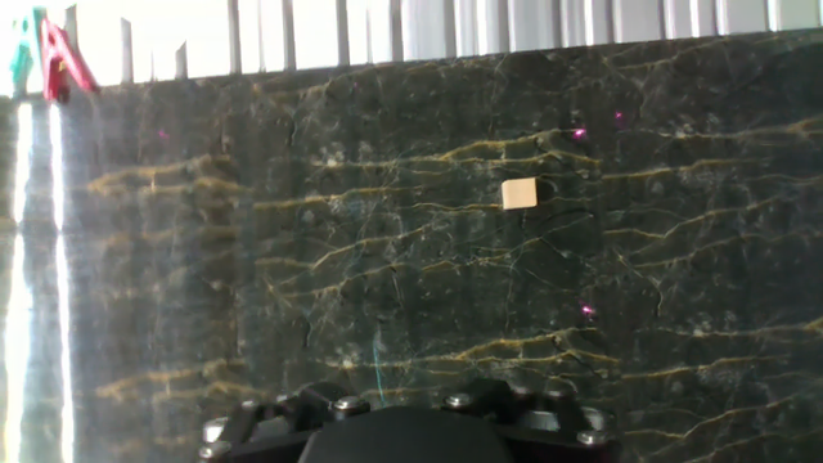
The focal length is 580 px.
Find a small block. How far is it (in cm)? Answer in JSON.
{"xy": [518, 188], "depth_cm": 41.5}
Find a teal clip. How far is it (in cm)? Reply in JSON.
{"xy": [27, 59], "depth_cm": 42.1}
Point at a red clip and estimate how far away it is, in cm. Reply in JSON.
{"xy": [61, 58], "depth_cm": 41.7}
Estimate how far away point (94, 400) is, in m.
0.417
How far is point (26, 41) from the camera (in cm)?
41.9
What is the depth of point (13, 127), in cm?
42.3
